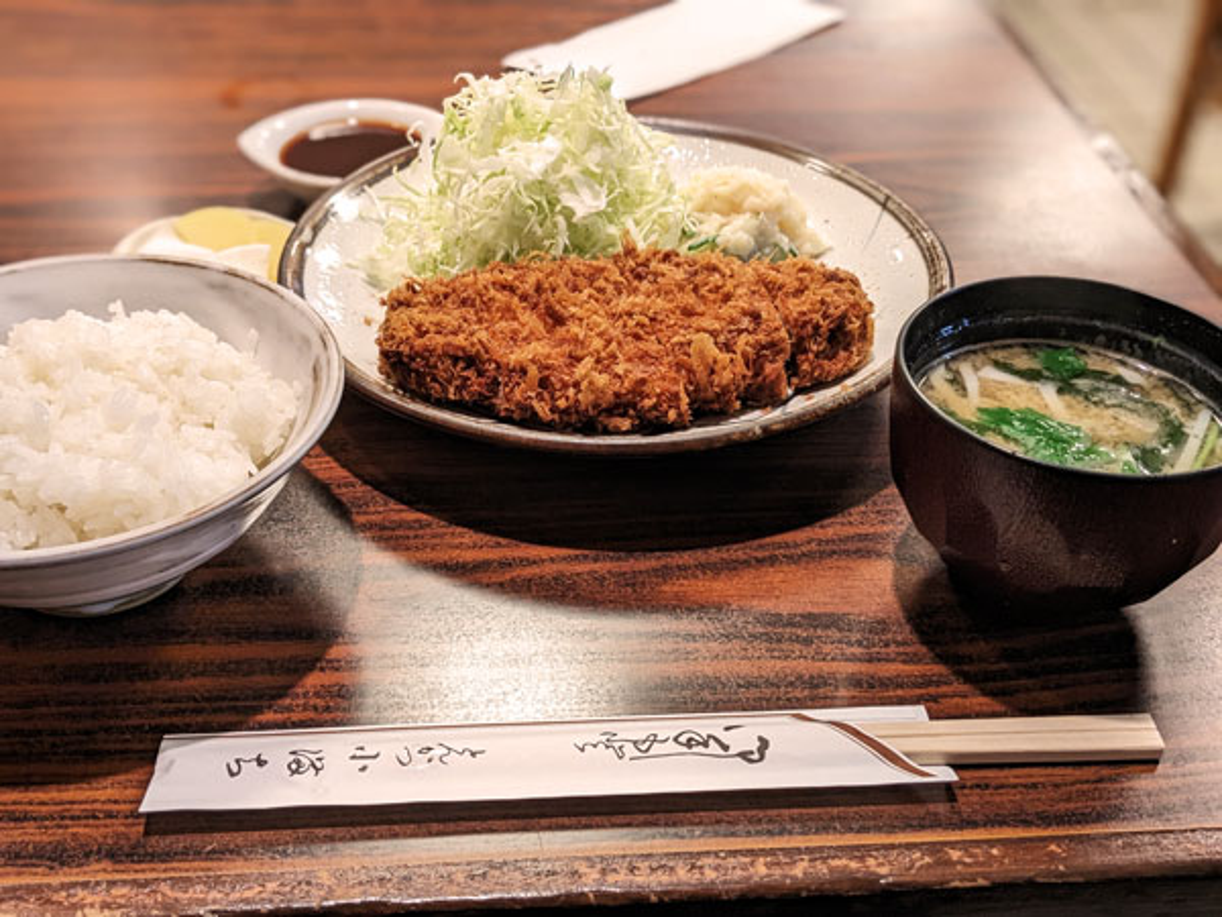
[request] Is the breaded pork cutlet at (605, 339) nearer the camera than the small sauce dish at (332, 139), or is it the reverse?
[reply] breaded pork cutlet
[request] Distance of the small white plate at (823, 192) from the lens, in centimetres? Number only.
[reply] 60
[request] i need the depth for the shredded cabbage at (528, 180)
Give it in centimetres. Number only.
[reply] 56
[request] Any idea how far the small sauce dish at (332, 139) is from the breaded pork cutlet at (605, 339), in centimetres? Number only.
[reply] 22
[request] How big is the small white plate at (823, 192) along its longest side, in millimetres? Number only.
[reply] 217
